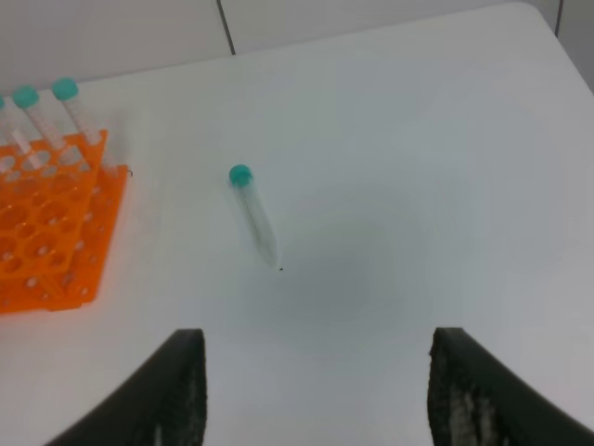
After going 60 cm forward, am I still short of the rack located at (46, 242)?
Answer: no
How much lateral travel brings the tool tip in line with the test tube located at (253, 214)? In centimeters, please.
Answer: Roughly 4.1 cm to the left.
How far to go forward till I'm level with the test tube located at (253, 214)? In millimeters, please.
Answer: 377 mm from the fingertips.
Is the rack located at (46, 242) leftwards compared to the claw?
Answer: yes
